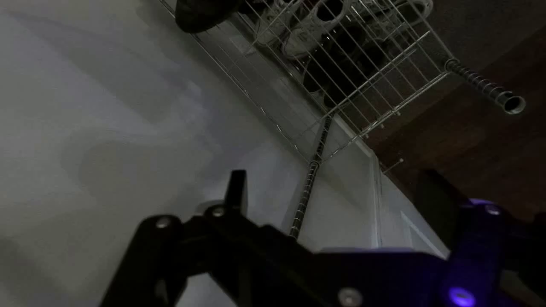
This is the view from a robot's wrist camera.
Estimate the true distance between the spot at (230, 142) and the spot at (527, 25). Give it in inches. Number only. 44.3
What depth does the camera see the spot at (401, 181) at, in inches? Number only. 58.3
From where this photo was taken, how far away is the spot at (437, 105), in inches? Number only. 51.0
Report the depth difference of the spot at (480, 17) with respect to the spot at (196, 291). Give it in inches. Number only. 27.3
What's the depth of the spot at (230, 142) in this frame, in inches? Number only. 26.4
How far does the camera sit from the spot at (527, 25), in inches? Number only. 42.4
